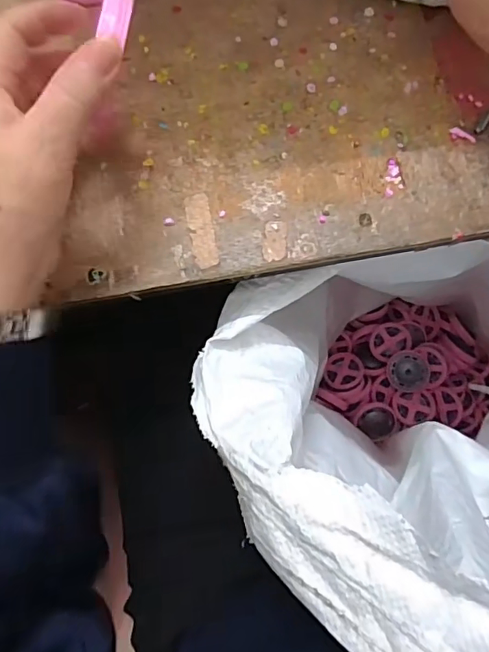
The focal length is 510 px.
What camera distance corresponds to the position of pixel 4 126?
8.90 inches

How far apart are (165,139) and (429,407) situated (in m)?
0.621

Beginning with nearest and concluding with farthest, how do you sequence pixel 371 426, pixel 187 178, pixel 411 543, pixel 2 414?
pixel 411 543, pixel 2 414, pixel 187 178, pixel 371 426

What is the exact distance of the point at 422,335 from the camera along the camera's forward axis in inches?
30.94

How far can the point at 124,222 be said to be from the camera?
30.9 centimetres

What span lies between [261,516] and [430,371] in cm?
56.3

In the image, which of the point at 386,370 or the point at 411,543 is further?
the point at 386,370

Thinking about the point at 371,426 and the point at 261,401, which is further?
the point at 371,426

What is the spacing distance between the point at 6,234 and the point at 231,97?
0.578 ft

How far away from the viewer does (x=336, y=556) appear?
0.810 ft

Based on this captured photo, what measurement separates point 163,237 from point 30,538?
0.170 m

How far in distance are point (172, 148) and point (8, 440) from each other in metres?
0.191

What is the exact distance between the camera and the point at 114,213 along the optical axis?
31.1cm

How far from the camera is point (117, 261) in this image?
0.304 m

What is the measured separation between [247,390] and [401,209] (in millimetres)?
148

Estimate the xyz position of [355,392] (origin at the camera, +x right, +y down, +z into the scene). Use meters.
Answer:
(0.174, 0.102, 0.792)

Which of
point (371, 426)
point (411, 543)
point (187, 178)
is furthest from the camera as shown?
point (371, 426)

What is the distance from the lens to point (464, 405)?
791 millimetres

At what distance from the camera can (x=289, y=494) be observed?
260 millimetres

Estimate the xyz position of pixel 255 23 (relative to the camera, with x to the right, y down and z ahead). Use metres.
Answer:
(0.008, -0.209, 0.332)

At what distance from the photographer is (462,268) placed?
443 millimetres

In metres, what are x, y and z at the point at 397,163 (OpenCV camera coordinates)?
(0.098, -0.104, 0.308)

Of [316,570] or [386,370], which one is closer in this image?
[316,570]
